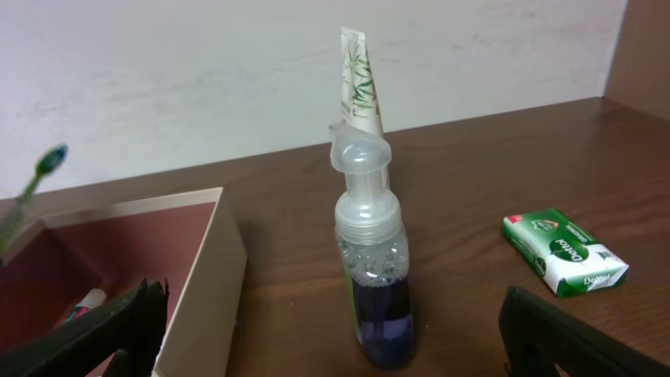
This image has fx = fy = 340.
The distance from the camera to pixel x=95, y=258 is 36.2 cm.
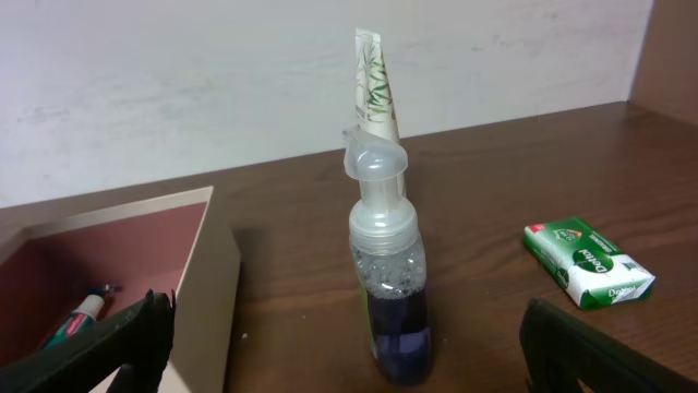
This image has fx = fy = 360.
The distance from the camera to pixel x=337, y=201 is 47.4 cm.
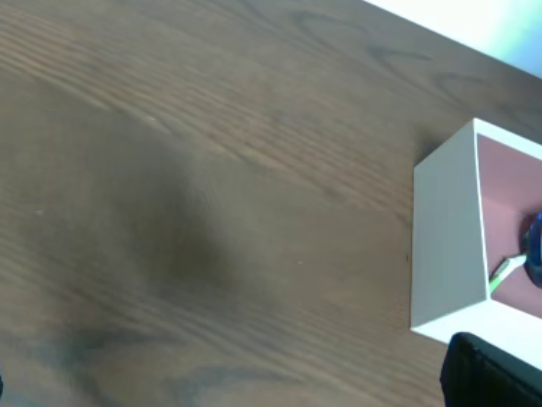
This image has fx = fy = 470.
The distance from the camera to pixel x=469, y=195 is 44.4 cm.
